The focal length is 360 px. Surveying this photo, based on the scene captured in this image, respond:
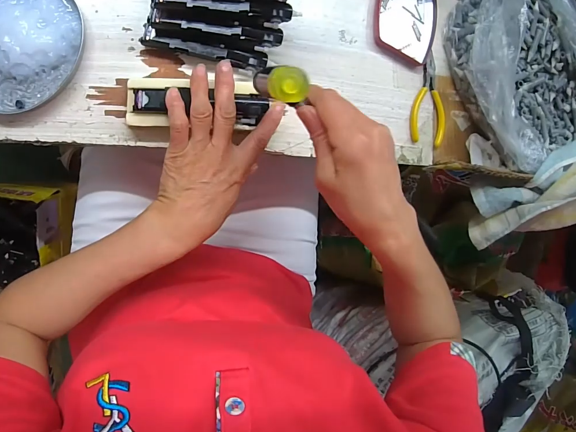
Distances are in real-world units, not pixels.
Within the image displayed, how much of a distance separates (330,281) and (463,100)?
748 millimetres

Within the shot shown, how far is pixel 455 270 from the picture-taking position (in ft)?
2.332

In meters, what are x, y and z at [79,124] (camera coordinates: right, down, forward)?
(-0.194, -0.085, 0.288)

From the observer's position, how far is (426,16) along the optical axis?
37.8 cm

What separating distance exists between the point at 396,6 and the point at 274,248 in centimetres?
34.4

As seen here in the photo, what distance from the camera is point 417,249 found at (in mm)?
274

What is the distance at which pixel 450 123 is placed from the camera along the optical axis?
15.94 inches

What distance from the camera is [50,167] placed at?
2.899ft

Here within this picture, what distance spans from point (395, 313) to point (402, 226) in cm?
11.0

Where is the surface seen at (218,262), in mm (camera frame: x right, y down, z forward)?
(-80, 54, 410)

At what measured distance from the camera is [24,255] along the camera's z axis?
1.872ft

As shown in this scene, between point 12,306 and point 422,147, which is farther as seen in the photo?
point 422,147

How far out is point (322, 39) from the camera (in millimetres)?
344

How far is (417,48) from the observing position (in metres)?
0.379

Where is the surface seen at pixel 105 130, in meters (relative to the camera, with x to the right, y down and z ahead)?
(-0.169, -0.079, 0.295)

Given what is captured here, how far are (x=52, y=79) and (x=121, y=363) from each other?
0.270 m

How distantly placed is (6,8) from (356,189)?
0.366m

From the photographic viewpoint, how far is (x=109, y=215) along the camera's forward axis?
15.21 inches

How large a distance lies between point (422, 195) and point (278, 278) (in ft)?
1.212
